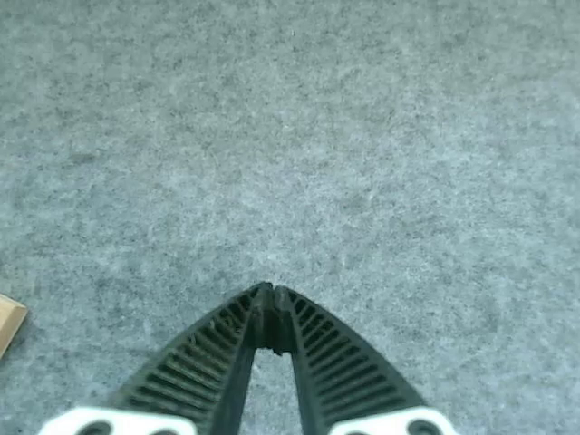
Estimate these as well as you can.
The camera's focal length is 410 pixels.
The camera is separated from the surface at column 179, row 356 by 9.2 cm.
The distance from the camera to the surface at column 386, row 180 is 18.2 cm.
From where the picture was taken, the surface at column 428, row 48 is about 20.5 cm away.
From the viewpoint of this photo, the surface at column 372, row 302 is 16.5 cm away.
